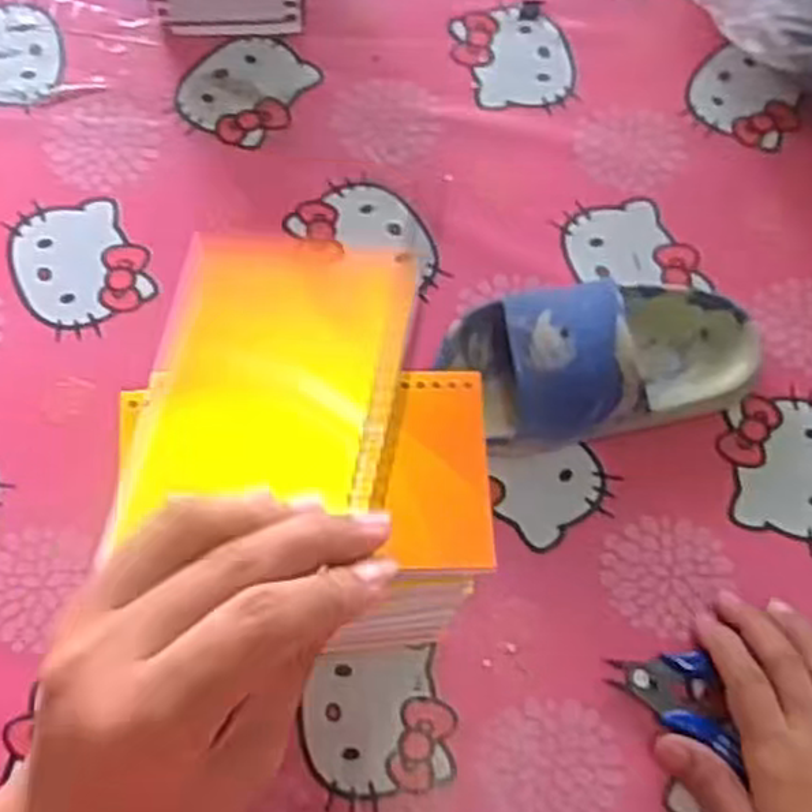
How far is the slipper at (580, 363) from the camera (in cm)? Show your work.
Opposite edges: (440, 369), (753, 322)
True span across the view ≈ 16.5 cm
Span in pixels = sqrt((753 - 440)^2 + (369 - 322)^2) = 317 px
Focal length ≈ 950 px
Distance from the camera = focal length * true span / span in pixels = 950 * 16.5 / 317 = 49.4 cm
